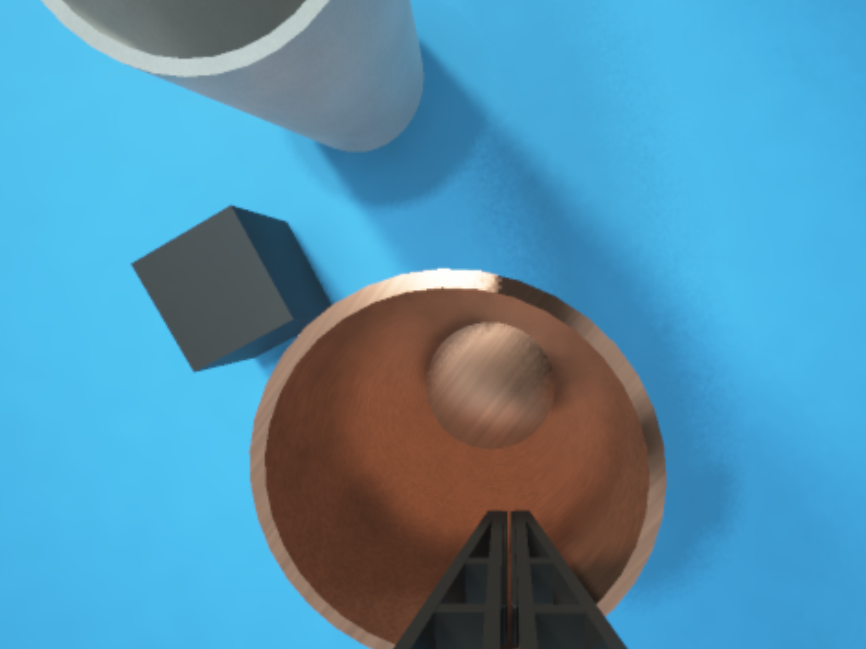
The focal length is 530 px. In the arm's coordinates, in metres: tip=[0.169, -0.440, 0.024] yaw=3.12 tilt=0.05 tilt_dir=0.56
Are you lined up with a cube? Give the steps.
Cube: pixel (232, 287)
Where the gripper would land: (515, 439)
Error right in the picture ~ -0.087 m
Error up in the picture ~ 0.057 m
Picture right, in the arm's axes = (cos(yaw), sin(yaw)) = (cos(3.12), sin(3.12)) = (-1.000, 0.022)
Picture up, in the arm's axes = (-sin(yaw), cos(yaw)) = (-0.022, -1.000)
Move = error right * picture right + error up * picture up = -0.087 * (-1.000, 0.022) + 0.057 * (-0.022, -1.000) = (0.086, -0.059) m
New position = tip + move = (0.169, -0.440) + (0.086, -0.059) = (0.255, -0.499) m
Distance to move = sqrt(0.086**2 + (-0.059)**2) = 0.104 m
Lined up (within 0.02 m)? 0.104 >= 0.02, so no
